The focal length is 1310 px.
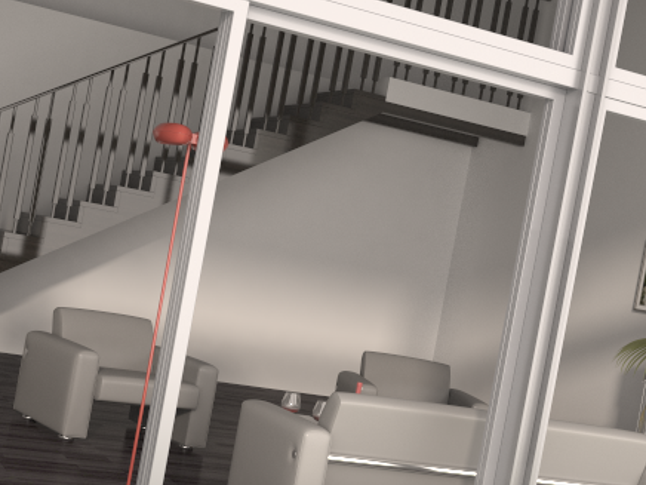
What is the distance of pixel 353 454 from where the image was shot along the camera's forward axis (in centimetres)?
603

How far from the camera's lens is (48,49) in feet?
37.8

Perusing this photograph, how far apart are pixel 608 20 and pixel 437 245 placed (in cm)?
744

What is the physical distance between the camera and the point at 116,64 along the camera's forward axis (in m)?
11.8

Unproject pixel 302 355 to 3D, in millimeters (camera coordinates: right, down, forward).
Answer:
(-192, 1088, 12640)

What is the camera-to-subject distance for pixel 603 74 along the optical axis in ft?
18.8

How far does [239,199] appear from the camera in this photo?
12289mm

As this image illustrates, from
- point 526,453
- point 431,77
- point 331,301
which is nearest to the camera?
point 526,453

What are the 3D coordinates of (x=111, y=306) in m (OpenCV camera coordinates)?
(-1.90, 0.58, 11.87)

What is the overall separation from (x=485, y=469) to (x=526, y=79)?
1.72m

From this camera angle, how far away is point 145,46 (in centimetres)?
1186

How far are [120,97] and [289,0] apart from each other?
5822 mm

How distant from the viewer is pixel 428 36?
17.8 feet

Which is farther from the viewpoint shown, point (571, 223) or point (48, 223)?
point (48, 223)

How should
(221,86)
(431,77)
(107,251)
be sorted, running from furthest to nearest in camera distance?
(431,77) → (107,251) → (221,86)

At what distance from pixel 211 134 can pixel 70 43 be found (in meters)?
6.85

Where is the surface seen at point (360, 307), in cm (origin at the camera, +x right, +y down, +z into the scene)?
(37, 64, 1285)

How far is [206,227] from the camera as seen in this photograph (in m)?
5.11

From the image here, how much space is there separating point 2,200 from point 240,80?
232cm

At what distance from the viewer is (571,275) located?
5724 mm

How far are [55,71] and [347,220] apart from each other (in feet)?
10.1

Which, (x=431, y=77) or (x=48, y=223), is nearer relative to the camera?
(x=48, y=223)

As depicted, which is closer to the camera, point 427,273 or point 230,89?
point 230,89
